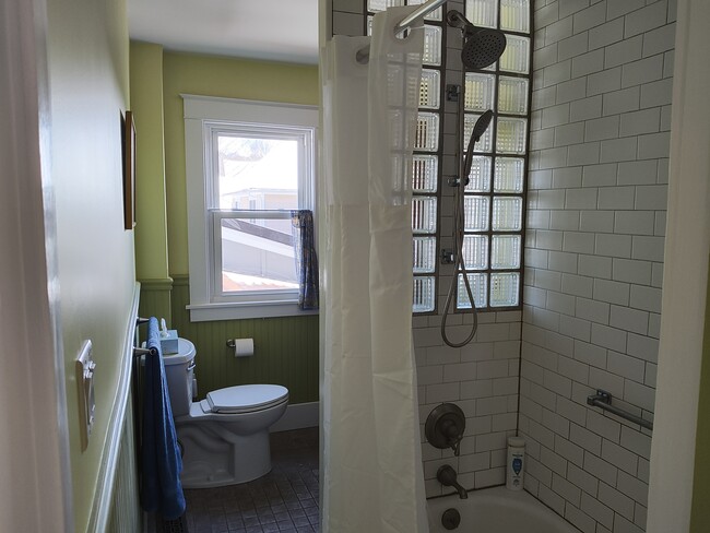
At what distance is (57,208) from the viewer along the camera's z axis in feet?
2.01

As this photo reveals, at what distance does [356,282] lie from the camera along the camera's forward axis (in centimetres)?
178

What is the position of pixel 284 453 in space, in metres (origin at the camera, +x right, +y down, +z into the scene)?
(-0.48, 1.27, 3.57)

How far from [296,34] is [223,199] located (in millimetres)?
1218

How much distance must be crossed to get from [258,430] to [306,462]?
1.50 feet

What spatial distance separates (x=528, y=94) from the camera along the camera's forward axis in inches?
88.0

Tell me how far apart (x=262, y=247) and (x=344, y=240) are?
2.19 metres

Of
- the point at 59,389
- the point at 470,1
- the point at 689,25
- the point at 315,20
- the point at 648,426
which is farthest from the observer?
the point at 315,20

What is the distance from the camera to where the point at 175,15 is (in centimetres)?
282

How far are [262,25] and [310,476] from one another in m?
2.69

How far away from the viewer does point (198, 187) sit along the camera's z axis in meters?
3.57

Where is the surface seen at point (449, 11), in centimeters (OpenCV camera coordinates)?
(37, -99, 204)

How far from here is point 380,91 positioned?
5.12ft

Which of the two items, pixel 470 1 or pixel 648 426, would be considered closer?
pixel 648 426

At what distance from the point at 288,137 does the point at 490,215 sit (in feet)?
6.62

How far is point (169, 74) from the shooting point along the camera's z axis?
3.46 metres

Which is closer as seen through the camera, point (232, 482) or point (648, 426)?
point (648, 426)

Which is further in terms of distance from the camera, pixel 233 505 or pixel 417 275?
pixel 233 505

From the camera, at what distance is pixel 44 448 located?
1.67 ft

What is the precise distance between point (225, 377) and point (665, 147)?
3060mm

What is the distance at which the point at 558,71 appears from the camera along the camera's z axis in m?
2.09

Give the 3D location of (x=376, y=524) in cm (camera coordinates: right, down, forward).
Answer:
(7, 90, 183)

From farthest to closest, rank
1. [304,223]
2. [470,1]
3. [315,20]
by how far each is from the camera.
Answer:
[304,223]
[315,20]
[470,1]
